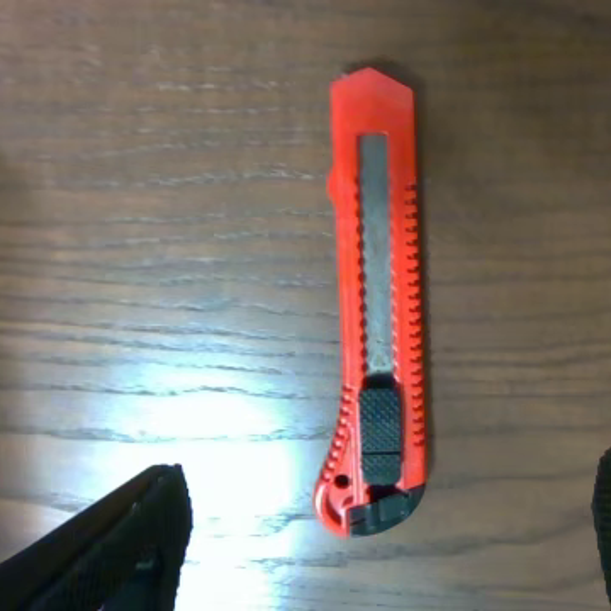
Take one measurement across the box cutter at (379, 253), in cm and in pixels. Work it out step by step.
Actual span ≈ 14.7 cm
Opposite edges: (368, 533), (387, 77)
Apparent span = √((387 − 368)² + (533 − 77)²) = 456 px
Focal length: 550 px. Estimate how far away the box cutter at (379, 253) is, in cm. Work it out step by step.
Distance = focal length × actual span / apparent span = 550 × 14.7 / 456 = 17.7 cm
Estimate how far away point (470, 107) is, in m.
0.166
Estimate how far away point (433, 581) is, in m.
0.202
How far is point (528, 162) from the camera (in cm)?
17.0
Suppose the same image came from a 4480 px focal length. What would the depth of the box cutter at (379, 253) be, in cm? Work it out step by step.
Distance = focal length × actual span / apparent span = 4480 × 14.7 / 456 = 144.4 cm
